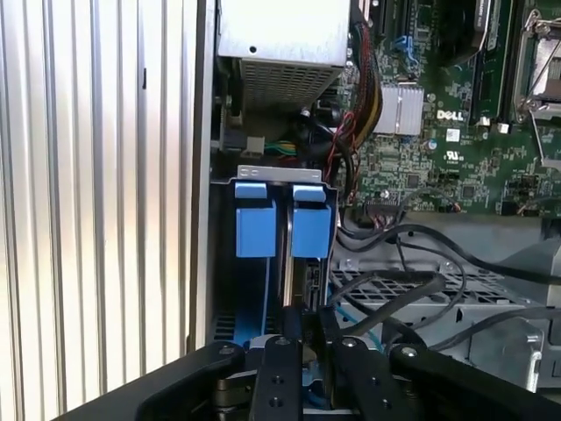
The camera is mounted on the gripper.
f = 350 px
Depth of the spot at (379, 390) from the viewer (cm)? 8.2
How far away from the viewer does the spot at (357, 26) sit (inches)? 9.5
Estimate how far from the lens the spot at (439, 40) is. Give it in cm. 29.7
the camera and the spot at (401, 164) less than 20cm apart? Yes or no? No
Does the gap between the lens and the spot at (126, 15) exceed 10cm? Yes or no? Yes
